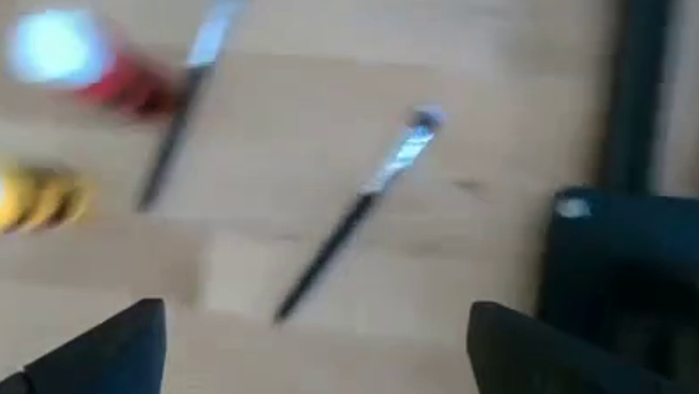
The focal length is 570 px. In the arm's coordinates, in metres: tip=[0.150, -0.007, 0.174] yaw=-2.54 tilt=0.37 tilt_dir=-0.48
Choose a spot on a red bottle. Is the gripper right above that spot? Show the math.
Red bottle: at (106, 73)
Where the gripper would land: (355, 251)
Offset right in the image ≈ -0.100 m
Offset up in the image ≈ 0.077 m
Image right, in the arm's axes = (cos(yaw), sin(yaw)) = (cos(-2.54), sin(-2.54)) = (-0.824, -0.566)
Image up, in the arm's axes = (-sin(yaw), cos(yaw)) = (0.566, -0.824)
Move = offset right · image right + offset up · image up = -0.100 · (-0.824, -0.566) + 0.077 · (0.566, -0.824) = (0.126, -0.007) m
New position = tip + move = (0.150, -0.007) + (0.126, -0.007) = (0.276, -0.014) m
Length of the move = √(0.126² + (-0.007)²) = 0.126 m
Lined up (within 0.02 m)? 0.126 ≥ 0.02, so no
